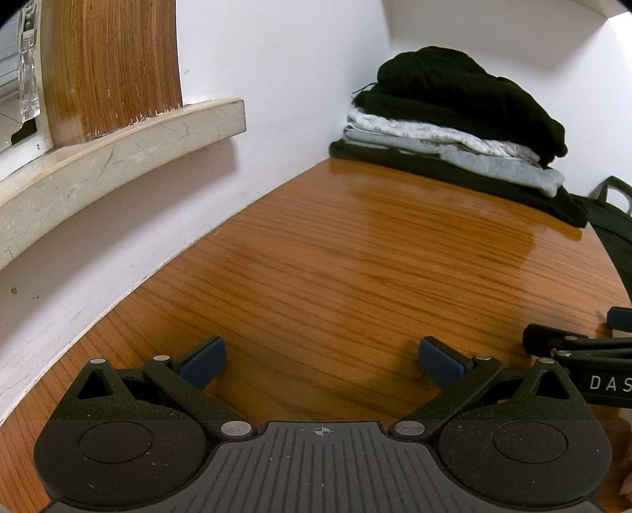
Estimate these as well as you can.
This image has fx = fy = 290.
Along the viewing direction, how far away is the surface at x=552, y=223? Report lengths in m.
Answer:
About 0.286 meters
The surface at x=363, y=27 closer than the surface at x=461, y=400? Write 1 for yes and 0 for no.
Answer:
0
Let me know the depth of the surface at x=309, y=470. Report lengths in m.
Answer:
About 0.047 meters
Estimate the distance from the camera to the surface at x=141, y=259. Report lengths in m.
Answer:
About 0.208 meters
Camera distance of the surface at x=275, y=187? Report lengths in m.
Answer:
About 0.335 meters
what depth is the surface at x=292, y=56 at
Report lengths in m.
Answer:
About 0.281 meters
